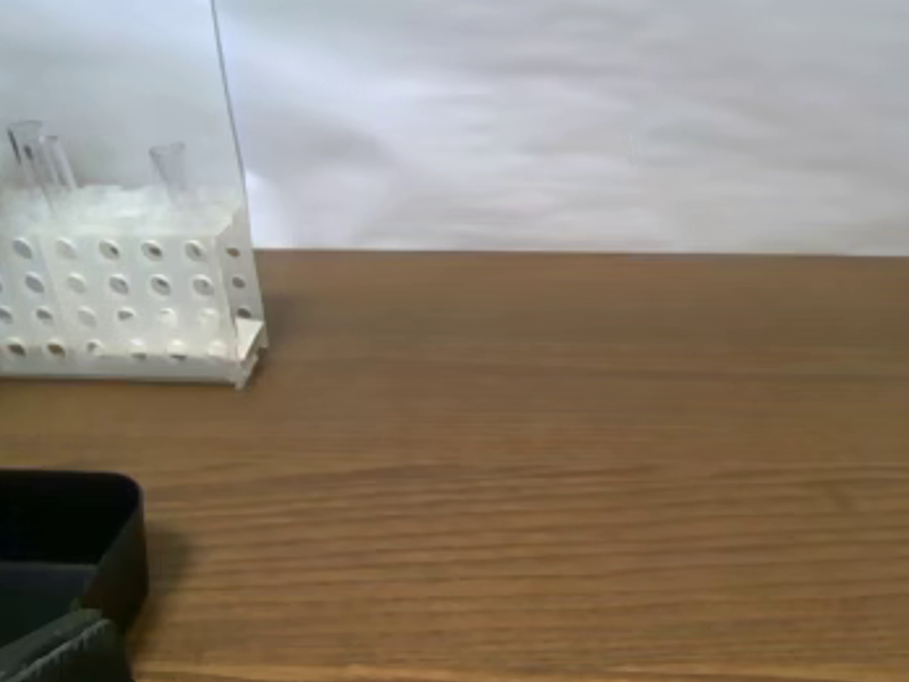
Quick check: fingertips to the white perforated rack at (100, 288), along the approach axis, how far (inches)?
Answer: 12.5 in.
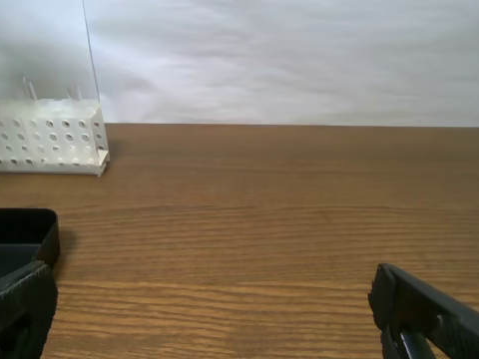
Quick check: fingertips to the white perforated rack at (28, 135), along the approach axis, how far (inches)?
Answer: 12.5 in.
